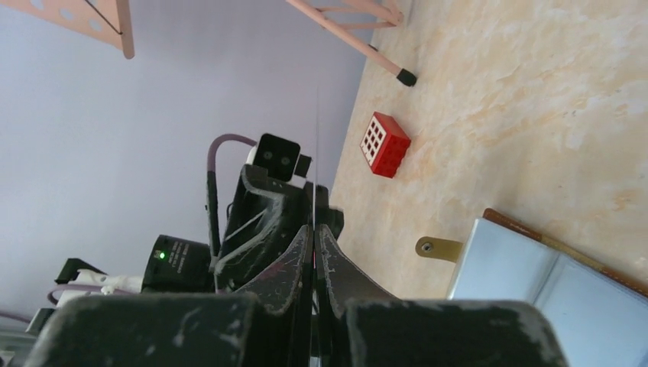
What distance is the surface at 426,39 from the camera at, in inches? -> 19.0 in, roughly.
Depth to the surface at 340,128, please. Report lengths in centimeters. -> That's 79.5 cm.
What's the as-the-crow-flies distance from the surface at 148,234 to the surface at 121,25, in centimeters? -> roughly 42.6 cm
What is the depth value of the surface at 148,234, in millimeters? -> 725 mm or so.
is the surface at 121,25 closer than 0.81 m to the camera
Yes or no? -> yes
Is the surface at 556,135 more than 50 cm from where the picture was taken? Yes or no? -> no
